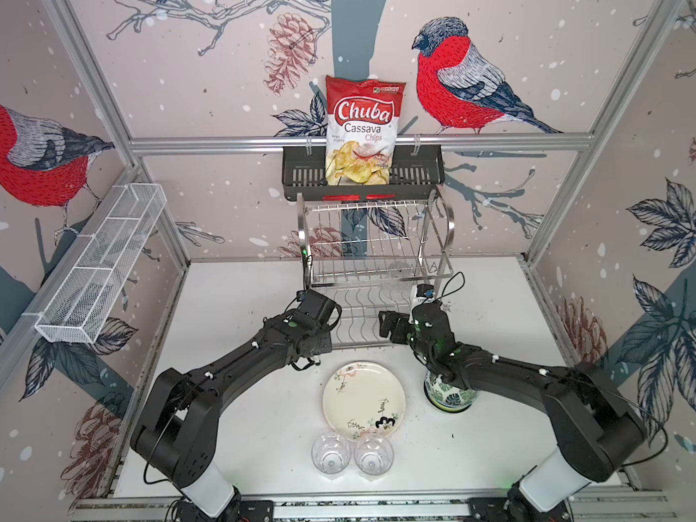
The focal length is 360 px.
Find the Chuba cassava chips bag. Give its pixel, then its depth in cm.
(363, 117), 84.1 cm
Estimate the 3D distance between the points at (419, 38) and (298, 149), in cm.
36.8
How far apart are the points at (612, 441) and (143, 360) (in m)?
1.08
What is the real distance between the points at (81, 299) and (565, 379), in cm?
86.8
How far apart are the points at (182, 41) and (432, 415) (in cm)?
102.6
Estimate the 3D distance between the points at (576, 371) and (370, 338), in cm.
53.1
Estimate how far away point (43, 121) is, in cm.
71.1
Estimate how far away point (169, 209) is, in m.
1.12
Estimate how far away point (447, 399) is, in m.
0.86
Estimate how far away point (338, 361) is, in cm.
97.9
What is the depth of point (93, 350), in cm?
84.0
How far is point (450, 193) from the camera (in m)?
1.09
